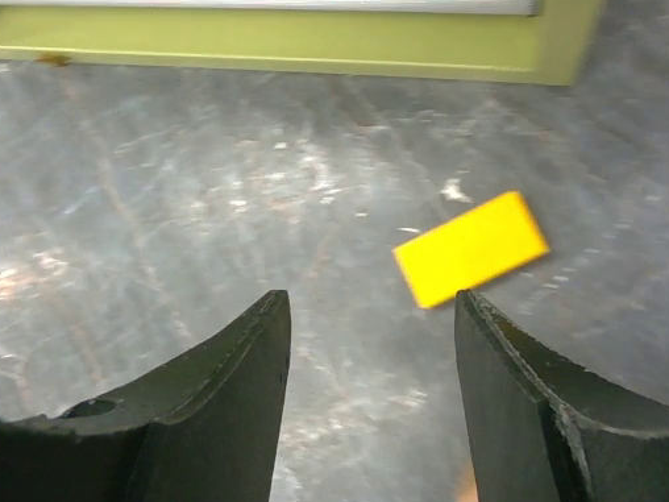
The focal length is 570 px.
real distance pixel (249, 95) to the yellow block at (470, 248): 116 mm
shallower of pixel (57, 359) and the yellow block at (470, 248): the yellow block at (470, 248)
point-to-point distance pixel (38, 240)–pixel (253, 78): 128 mm
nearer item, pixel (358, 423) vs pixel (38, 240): pixel (358, 423)
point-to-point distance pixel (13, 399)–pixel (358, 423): 168 mm
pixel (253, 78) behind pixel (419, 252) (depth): 33 mm
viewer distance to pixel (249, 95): 247 mm
